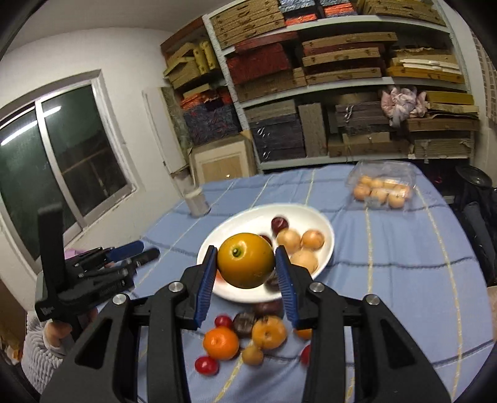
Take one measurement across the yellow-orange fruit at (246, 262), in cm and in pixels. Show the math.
Physical span ~ 3.5 cm
Endpoints: (246, 232), (246, 289)
Span in pixels = 289 - 232 = 57 px
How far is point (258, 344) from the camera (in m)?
0.188
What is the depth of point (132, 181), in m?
1.366
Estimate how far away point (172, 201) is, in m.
1.625
